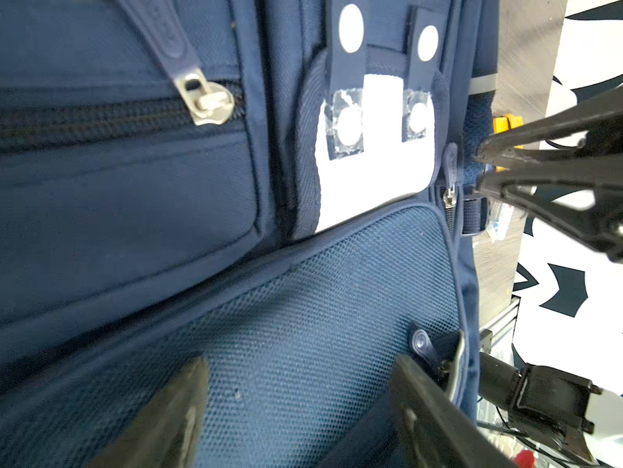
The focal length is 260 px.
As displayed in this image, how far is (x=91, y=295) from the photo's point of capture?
0.079 m

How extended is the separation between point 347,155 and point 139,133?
3.47 inches

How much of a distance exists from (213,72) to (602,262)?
2.634ft

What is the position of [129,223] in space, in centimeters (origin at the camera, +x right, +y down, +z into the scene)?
(-5.8, -0.3, 7.9)

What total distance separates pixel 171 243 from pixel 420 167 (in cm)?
15.2

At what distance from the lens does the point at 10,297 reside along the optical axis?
0.066 m

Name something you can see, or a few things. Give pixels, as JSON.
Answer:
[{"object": "mesh panel", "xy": [277, 291]}]

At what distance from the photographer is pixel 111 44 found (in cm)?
6.6

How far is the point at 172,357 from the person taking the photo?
8.9 centimetres

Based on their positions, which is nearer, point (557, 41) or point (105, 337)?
point (105, 337)

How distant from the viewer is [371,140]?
138 mm

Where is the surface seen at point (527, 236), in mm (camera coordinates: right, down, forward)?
(514, 3, 660)

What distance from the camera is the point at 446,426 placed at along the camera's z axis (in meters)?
0.066

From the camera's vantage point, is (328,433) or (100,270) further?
(328,433)

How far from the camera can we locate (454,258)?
0.633ft

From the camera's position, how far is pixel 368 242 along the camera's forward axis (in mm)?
144

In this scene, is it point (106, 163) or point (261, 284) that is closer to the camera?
point (106, 163)
